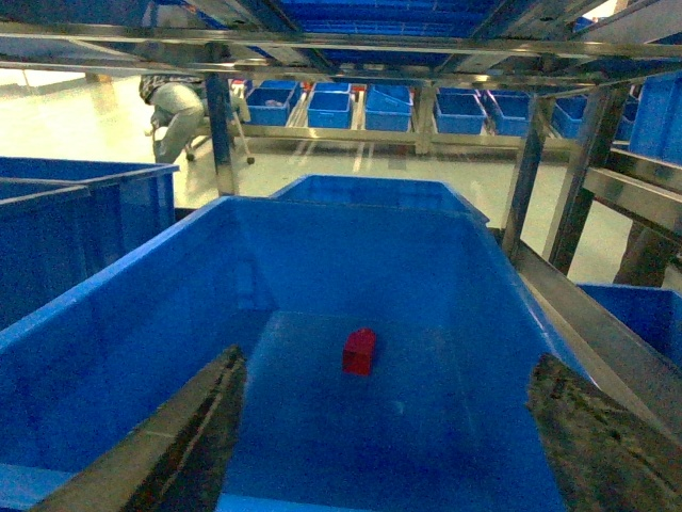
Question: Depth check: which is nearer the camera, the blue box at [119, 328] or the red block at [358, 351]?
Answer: the blue box

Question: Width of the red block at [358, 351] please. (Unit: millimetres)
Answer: around 32 millimetres

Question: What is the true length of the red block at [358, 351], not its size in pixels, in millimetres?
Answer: around 57 millimetres

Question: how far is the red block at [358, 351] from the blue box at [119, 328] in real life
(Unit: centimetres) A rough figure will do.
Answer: around 25 centimetres

